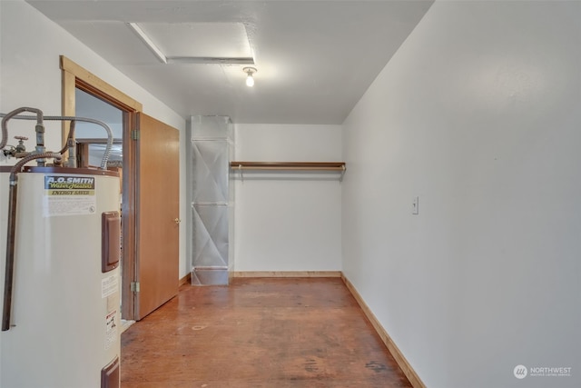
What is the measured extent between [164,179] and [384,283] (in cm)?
260

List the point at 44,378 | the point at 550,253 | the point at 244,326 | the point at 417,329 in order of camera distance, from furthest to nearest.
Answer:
the point at 244,326
the point at 417,329
the point at 44,378
the point at 550,253

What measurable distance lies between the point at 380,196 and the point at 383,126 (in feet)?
2.05

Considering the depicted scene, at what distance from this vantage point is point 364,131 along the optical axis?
2982 millimetres

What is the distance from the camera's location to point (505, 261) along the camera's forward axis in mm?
1035

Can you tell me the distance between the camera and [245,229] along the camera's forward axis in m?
4.25

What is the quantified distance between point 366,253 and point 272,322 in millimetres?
1206

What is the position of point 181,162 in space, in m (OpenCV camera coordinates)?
(-1.58, -0.46, 3.88)

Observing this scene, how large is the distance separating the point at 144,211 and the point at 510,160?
2964mm

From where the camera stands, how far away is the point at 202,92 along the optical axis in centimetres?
292

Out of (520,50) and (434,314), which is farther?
(434,314)

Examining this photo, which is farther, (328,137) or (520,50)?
(328,137)

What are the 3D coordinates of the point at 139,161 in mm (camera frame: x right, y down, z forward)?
(-1540, -333, 2730)

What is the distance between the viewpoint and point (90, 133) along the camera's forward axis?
13.6ft

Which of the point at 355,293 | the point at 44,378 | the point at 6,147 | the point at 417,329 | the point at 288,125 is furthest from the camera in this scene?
the point at 288,125

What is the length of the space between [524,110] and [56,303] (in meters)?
1.87

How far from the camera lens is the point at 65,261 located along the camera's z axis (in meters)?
1.04

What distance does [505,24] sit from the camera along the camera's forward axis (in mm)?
1041

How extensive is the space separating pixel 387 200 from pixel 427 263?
75 cm

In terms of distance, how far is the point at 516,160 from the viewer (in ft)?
3.22

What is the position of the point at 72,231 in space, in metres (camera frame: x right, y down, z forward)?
(-0.85, 0.15, 1.05)

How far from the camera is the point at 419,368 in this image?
170 centimetres

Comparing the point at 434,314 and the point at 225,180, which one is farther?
the point at 225,180
